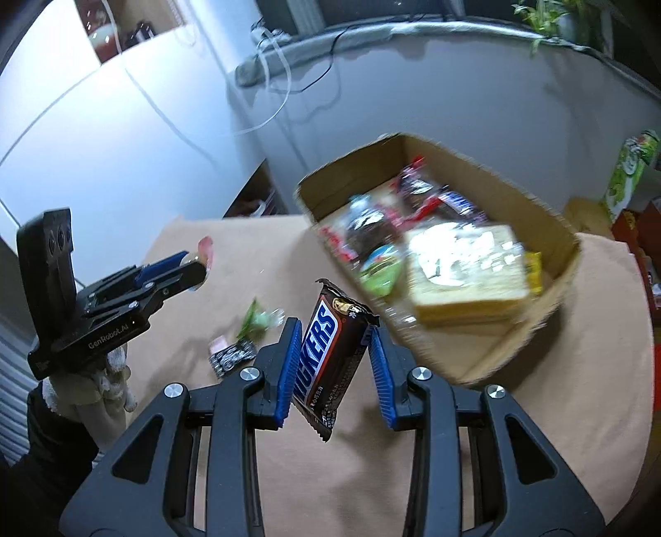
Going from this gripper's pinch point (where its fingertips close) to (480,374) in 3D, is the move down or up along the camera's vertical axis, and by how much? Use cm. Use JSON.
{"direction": "down", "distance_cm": 2.9}

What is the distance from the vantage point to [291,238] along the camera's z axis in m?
0.316

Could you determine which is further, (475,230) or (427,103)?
(427,103)

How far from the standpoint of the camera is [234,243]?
1.128ft

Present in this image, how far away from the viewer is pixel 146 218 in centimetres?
42.0

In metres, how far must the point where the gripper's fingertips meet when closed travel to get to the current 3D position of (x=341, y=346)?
0.026

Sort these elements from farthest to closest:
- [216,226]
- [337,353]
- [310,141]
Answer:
[310,141], [216,226], [337,353]

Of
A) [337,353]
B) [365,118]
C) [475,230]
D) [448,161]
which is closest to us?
[337,353]

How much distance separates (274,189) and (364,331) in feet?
2.754

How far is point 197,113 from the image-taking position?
48.9 cm

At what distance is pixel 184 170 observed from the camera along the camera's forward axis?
0.496 m

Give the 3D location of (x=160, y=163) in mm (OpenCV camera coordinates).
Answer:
(-370, -211, 430)

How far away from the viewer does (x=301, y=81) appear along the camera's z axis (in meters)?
0.520

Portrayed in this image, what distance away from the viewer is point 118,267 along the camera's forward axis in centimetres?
36.7

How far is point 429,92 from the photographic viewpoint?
0.453 metres

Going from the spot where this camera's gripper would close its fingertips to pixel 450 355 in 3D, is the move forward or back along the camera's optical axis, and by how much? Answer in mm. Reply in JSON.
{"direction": "forward", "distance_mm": 51}

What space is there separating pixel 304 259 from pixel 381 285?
0.109 meters

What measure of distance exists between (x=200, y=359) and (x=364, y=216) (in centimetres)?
24.0

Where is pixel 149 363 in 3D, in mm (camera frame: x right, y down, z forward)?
(-250, 141, 262)

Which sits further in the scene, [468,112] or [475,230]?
[468,112]

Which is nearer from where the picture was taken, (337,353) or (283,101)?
(337,353)

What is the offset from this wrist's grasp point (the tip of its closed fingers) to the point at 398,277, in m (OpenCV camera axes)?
(0.055, -0.022, 0.083)

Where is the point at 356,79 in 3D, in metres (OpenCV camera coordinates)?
(0.056, -0.422, 0.482)

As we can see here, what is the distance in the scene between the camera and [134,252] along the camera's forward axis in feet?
1.312

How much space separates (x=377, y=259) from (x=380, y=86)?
475mm

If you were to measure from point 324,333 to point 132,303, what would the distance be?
0.132 meters

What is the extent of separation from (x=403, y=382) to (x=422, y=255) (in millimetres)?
146
